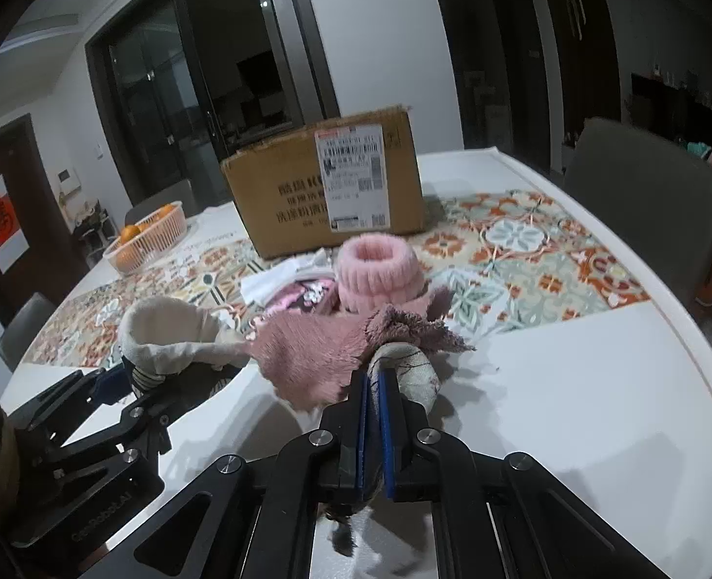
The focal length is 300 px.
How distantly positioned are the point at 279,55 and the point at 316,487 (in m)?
1.91

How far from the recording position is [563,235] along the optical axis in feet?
0.97

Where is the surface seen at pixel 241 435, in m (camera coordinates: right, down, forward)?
(-0.089, 0.110, 0.198)

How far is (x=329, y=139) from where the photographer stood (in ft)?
0.98

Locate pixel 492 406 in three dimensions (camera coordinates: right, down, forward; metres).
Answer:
(0.089, 0.076, 0.171)

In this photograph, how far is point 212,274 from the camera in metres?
0.43

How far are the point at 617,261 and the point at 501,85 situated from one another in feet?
11.80

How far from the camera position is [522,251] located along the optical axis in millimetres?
290

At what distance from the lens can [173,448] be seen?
19.5 cm

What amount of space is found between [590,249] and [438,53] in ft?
4.42

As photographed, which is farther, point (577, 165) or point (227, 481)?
point (577, 165)

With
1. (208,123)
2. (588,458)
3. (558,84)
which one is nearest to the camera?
(588,458)

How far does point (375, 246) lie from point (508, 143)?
359.9cm

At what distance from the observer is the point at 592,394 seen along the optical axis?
0.15m

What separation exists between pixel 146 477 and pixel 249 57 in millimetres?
3997

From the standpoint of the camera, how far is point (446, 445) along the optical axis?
0.07 meters

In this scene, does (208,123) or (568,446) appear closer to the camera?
(568,446)

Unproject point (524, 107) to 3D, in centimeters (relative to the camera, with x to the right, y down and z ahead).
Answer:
(173.8, -194.8, 236.9)

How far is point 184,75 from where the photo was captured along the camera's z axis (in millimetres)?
1281

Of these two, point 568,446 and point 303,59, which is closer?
point 568,446

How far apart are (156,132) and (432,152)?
1725mm

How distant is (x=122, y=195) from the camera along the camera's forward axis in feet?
5.19

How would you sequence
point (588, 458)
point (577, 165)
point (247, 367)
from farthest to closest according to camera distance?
point (577, 165)
point (247, 367)
point (588, 458)
